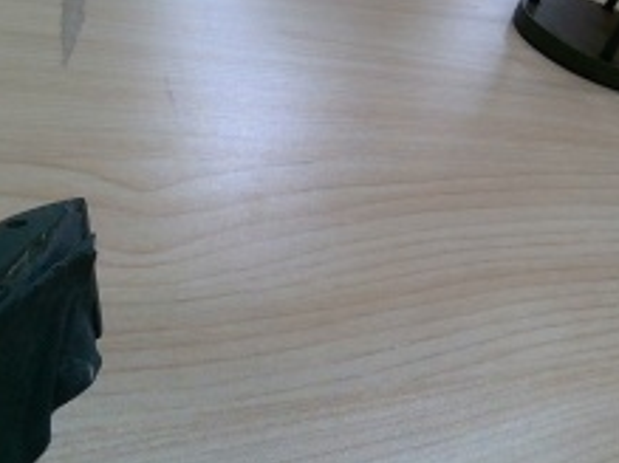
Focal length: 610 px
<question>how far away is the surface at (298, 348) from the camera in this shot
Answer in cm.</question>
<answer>15.1 centimeters</answer>
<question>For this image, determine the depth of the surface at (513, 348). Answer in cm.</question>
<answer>16.9 centimeters</answer>
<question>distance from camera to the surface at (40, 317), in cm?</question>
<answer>7.3 centimeters</answer>
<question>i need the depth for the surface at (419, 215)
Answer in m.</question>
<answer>0.201 meters</answer>
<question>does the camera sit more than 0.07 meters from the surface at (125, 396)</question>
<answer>yes</answer>
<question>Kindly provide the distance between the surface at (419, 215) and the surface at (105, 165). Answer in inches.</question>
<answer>3.9 inches</answer>
